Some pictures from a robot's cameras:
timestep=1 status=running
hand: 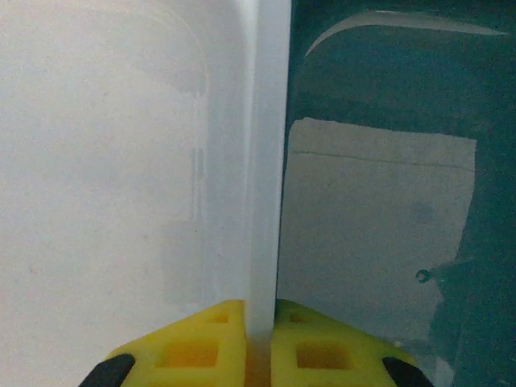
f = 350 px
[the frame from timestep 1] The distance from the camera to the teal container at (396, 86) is 0.135 meters.
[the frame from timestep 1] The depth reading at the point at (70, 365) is 0.139 meters.
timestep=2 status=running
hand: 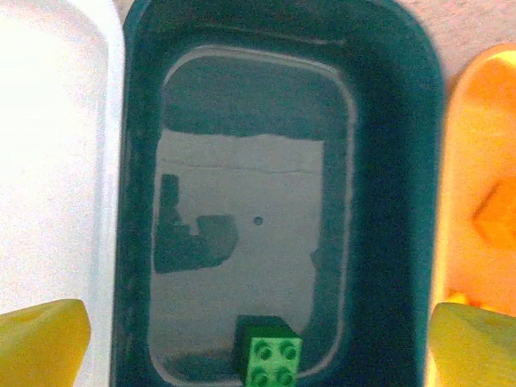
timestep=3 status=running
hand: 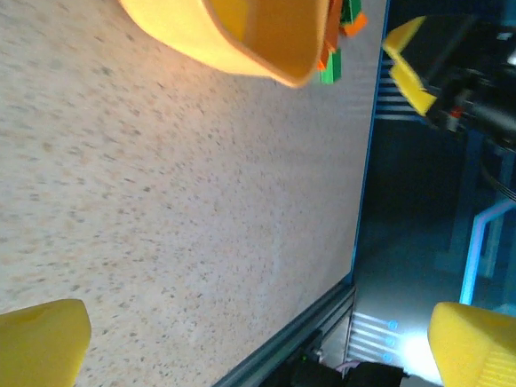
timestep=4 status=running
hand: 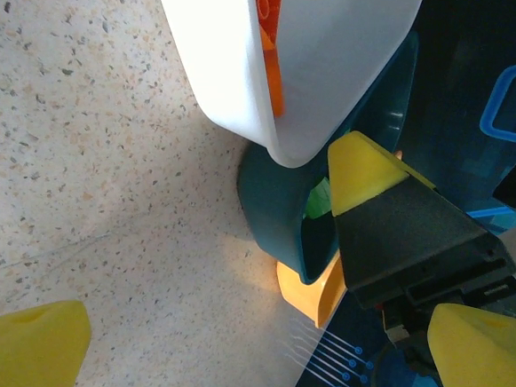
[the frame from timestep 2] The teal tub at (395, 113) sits 0.209 meters from the camera.
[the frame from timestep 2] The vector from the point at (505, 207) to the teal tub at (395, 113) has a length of 0.125 meters.
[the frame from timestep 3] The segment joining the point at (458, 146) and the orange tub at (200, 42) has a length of 0.625 meters.
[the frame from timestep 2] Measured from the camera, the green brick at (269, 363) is 0.204 meters away.
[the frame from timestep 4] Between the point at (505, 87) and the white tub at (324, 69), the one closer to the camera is the white tub at (324, 69).
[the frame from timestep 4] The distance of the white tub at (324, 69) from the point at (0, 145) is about 0.219 meters.
